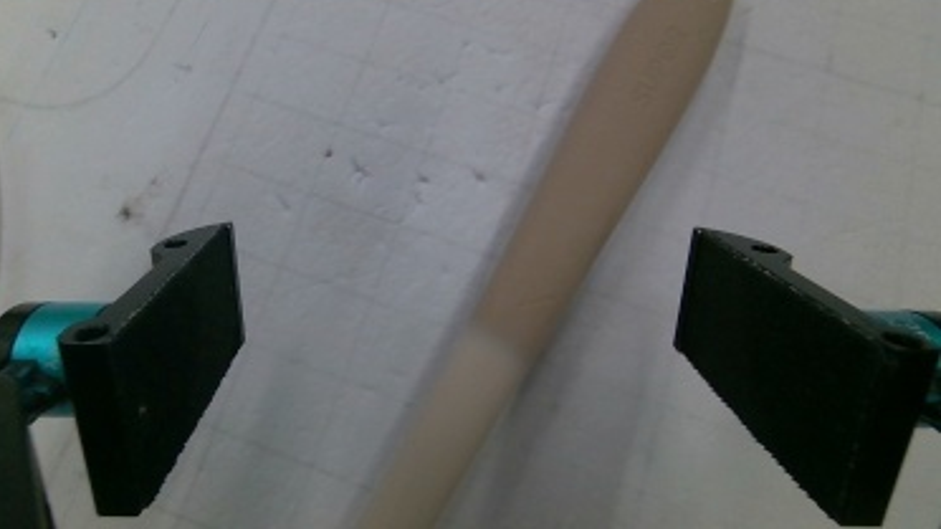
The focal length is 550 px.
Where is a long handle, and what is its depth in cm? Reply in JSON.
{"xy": [658, 54], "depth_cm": 13.3}
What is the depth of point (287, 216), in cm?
13.8
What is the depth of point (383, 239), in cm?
13.7
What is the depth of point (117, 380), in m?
0.062
